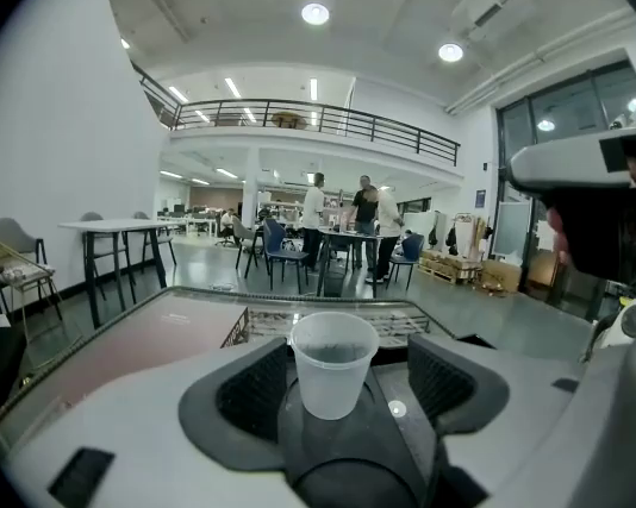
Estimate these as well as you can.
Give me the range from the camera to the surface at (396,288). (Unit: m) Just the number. 2.43
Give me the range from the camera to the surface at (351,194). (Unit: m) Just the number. 6.23
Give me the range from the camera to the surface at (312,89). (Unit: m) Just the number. 4.77
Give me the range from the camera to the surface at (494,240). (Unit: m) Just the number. 2.97
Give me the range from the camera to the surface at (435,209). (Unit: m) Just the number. 4.82
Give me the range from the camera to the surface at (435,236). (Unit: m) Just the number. 4.38
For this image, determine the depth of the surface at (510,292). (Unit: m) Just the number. 2.11
